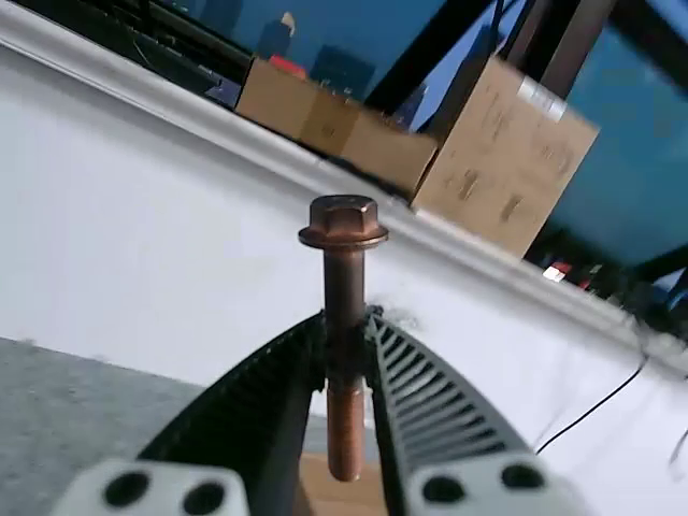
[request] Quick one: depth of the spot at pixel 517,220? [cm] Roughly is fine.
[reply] Approximately 55 cm
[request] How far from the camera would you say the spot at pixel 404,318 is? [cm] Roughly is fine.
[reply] Approximately 57 cm
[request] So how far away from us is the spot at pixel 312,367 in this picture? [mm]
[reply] Approximately 121 mm
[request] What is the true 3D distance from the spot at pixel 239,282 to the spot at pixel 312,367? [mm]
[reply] Approximately 387 mm
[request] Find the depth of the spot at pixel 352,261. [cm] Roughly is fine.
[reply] Approximately 12 cm
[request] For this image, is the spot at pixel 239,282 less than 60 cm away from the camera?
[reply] Yep
